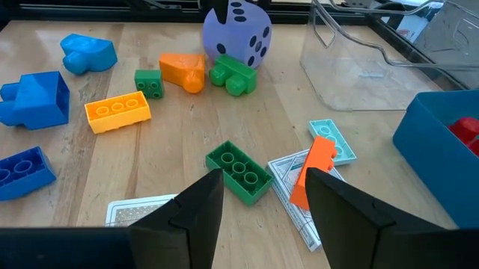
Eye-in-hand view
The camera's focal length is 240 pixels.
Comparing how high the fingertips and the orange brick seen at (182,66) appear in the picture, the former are lower.
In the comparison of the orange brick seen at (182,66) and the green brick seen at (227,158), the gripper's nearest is the green brick.
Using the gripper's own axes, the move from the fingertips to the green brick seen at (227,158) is 2.5 cm to the left, 5.3 cm down and 12.9 cm forward.
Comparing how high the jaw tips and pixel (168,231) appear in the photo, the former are higher.
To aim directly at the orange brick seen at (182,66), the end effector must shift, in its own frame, up.
